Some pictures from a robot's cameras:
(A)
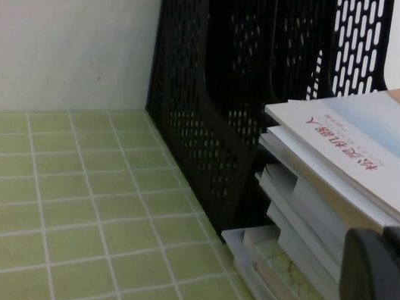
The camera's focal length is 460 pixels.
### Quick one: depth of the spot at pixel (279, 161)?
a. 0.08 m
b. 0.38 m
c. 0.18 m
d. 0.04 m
b

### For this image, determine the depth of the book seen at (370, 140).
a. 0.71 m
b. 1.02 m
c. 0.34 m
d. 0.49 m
c

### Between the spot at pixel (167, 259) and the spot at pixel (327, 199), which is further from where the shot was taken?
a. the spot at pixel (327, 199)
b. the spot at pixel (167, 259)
b

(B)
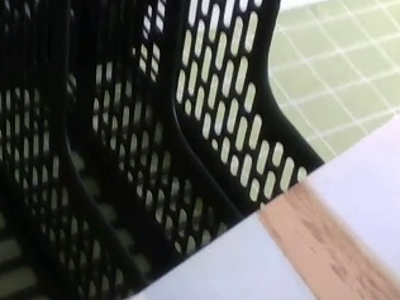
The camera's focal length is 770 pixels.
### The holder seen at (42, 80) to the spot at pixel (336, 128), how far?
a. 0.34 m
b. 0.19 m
a

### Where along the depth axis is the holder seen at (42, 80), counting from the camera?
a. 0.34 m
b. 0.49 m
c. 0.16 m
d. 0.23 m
b

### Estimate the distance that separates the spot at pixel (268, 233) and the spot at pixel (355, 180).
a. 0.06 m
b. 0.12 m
a

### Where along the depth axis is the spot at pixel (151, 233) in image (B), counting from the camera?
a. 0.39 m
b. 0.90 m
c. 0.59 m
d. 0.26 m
c

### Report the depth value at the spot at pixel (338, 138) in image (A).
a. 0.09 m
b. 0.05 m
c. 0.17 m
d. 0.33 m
d

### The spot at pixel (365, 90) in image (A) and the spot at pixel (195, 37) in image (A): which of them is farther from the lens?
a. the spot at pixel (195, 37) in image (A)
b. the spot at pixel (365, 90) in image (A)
b

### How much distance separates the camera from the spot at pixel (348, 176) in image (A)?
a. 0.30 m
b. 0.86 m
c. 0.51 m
a

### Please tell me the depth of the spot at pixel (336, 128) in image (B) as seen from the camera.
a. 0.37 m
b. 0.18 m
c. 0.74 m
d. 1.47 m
c

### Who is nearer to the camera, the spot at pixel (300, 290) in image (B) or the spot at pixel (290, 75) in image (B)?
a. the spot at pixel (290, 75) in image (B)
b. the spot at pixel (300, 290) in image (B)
b

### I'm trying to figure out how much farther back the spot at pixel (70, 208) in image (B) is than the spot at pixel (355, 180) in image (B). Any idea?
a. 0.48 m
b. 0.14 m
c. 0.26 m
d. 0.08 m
d

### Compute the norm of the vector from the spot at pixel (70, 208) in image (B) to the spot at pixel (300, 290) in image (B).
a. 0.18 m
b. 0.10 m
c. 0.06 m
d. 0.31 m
a

